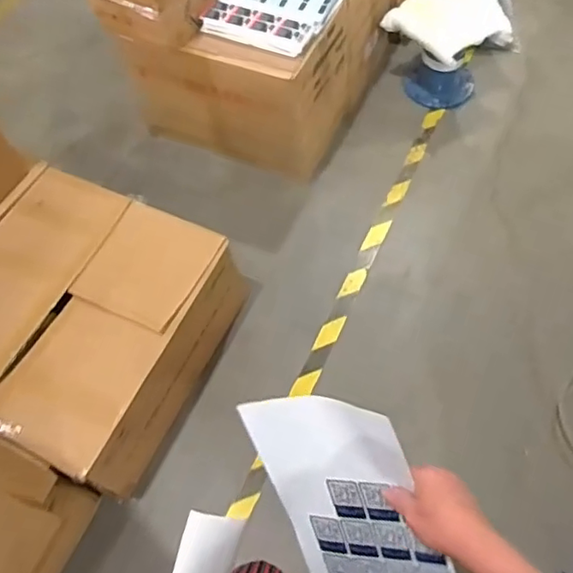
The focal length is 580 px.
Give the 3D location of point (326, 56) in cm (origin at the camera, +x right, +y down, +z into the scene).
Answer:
(11.0, -62.8, 152.3)

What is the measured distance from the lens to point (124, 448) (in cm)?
122.8

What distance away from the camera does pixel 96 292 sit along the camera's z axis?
130.8 centimetres

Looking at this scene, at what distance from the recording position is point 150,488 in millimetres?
1408

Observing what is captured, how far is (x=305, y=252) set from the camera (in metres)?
1.641

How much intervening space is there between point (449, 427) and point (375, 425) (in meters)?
1.006

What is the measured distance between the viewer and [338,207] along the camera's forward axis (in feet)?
5.515

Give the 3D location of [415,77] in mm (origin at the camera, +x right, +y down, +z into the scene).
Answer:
(444, -717, 1919)

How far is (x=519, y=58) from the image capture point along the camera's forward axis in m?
2.046

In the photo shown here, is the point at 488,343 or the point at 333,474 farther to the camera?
the point at 488,343

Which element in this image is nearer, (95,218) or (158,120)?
(95,218)

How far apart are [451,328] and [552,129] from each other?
965 millimetres

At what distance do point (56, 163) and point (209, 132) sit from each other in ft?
1.945

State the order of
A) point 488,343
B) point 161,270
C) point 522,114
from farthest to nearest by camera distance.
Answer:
point 522,114
point 488,343
point 161,270

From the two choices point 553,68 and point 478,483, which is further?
point 553,68

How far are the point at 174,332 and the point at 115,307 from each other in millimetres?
151

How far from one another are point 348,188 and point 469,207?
357 mm

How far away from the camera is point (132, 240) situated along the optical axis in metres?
1.359

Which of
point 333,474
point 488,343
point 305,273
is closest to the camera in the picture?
point 333,474

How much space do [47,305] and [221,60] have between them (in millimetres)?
745

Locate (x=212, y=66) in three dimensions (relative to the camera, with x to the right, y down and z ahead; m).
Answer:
(-0.193, -0.579, 1.477)

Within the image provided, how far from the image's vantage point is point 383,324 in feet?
5.040

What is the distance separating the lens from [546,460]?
4.401 feet
